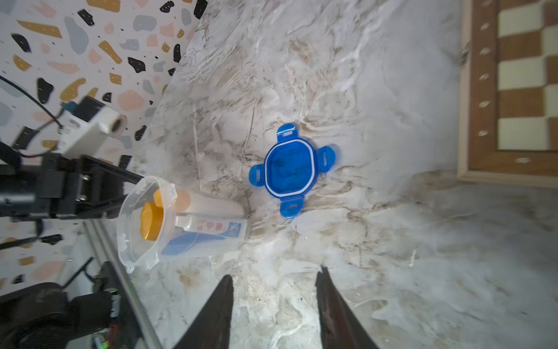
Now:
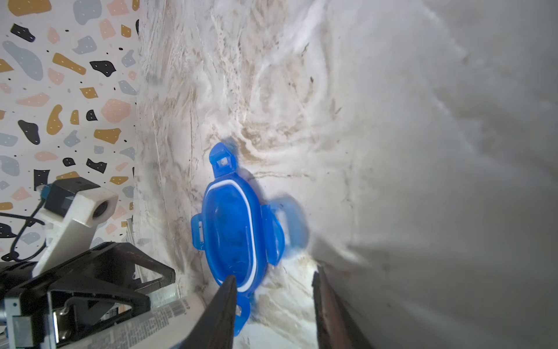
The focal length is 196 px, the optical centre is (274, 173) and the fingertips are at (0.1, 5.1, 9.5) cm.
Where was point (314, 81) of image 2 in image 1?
[350, 102]
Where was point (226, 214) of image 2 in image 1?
[284, 161]
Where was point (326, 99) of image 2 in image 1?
[354, 108]
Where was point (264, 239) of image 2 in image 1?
[317, 164]
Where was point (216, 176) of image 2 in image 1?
[281, 141]
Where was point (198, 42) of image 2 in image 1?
[270, 75]
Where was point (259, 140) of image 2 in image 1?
[316, 122]
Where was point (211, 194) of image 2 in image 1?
[276, 149]
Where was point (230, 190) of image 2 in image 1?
[294, 145]
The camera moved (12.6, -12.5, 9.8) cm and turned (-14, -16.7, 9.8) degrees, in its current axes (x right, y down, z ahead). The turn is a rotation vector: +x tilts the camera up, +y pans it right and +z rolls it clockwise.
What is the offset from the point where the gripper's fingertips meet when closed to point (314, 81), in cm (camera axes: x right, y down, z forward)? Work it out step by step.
Same point in image 1: (350, 102)
Lens distortion: small
With the camera's turn undone = (350, 102) rotated by (14, 16.7, -9.8) degrees = (422, -3)
Disparity in x = 422 − 314 = 108 px
Pixels from centre = 422 − 274 = 148 px
Depth = (focal length × move right − pixels from centre × move ahead) ÷ disparity = (196 × 12.6 − 148 × 9.8) ÷ 108 = (2469.6 − 1450.4) ÷ 108 = 1019.2 ÷ 108 = 9.4 cm
Right of the camera ≈ 1.9 cm
Down from the camera ≈ -4.1 cm
Offset = (right, down, depth) − fingertips = (1.9, -4.1, 9.4) − (0.1, 5.1, 9.5) = (1.8, -9.2, -0.1) cm
Between the fingers? no
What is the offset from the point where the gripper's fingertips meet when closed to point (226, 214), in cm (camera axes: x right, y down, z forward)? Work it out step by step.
Same point in image 1: (284, 161)
Lens distortion: small
With the camera's turn undone = (284, 161) rotated by (14, 16.7, -9.8) degrees = (339, 102)
Disparity in x = 339 − 226 = 113 px
Pixels from centre = 339 − 274 = 65 px
Depth = (focal length × move right − pixels from centre × move ahead) ÷ disparity = (196 × 12.6 − 65 × 9.8) ÷ 113 = (2469.6 − 637) ÷ 113 = 1832.6 ÷ 113 = 16.2 cm
Right of the camera ≈ -4.0 cm
Down from the camera ≈ 3.2 cm
Offset = (right, down, depth) − fingertips = (-4.0, 3.2, 16.2) − (0.1, 5.1, 9.5) = (-4.1, -1.9, 6.7) cm
Between the fingers? no
